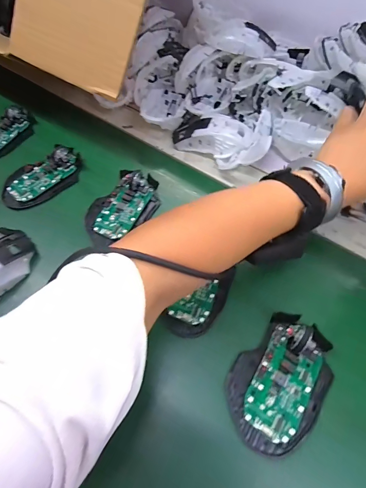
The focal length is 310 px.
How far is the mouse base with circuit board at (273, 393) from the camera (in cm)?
26.6
